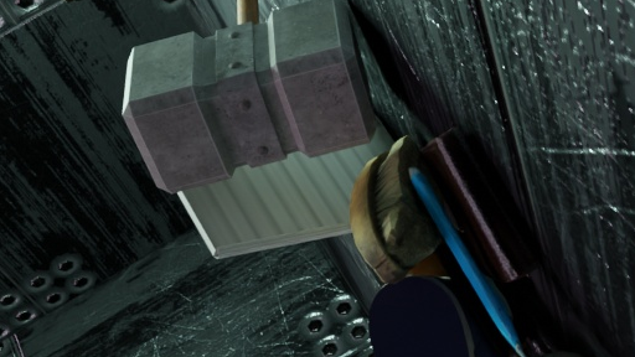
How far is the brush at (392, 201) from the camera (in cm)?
77.9
